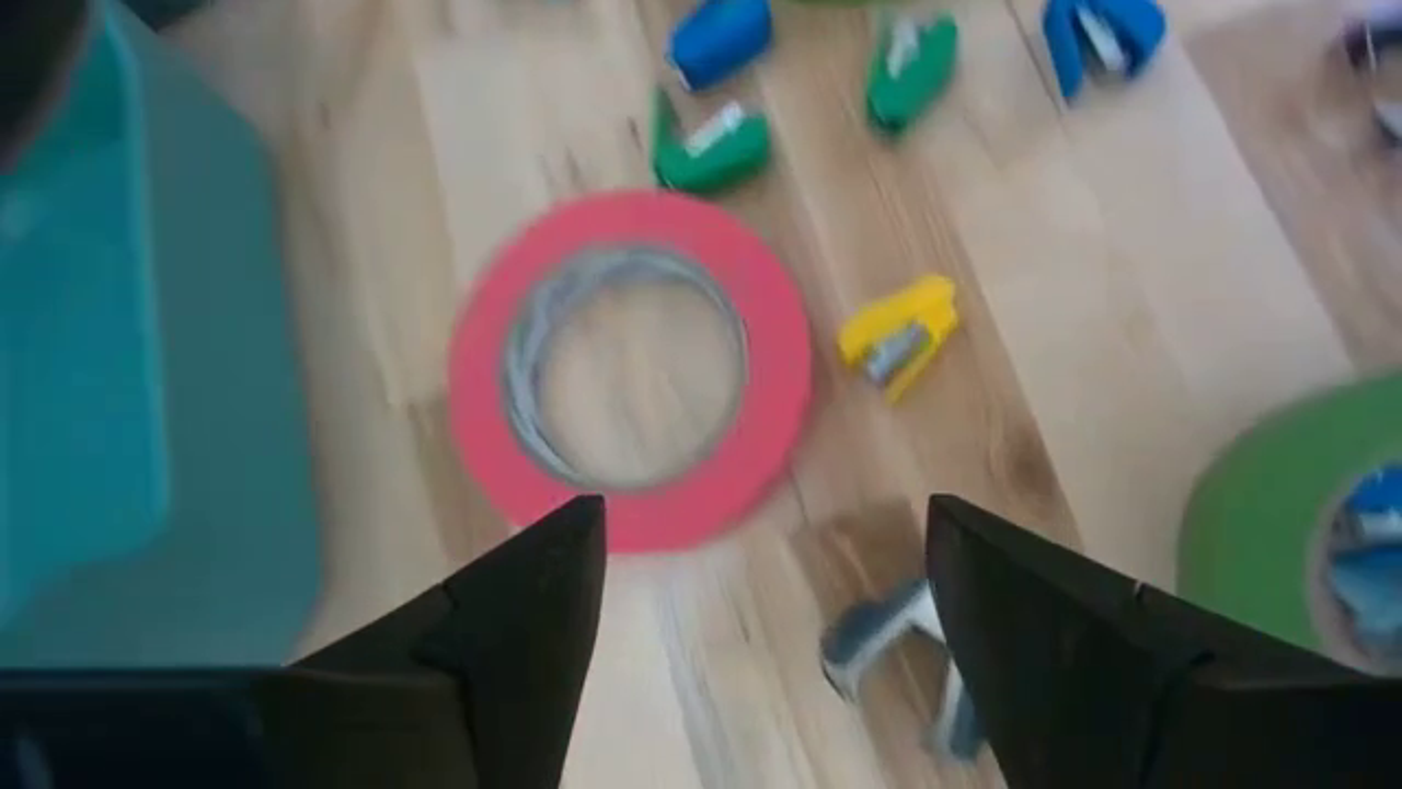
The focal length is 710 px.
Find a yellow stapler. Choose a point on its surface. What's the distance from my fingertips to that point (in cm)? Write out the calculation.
Where the fingertips would meet: at (771, 525), depth ≈ 11.0 cm
Yellow stapler: at (892, 336), depth ≈ 21.4 cm
Forward = object depth - fingertip depth = 21.4 - 11.0 = 10.4 cm
Right of the fingertips ≈ 4.6 cm
Down from the fingertips ≈ -3.9 cm
Straight-line distance = √(forward² + right² + down²) = √(10.4² + 4.6² + (-3.9)²) = 12.0 cm
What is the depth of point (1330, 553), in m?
0.174
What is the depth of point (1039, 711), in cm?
7.7
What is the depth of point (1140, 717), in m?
0.062
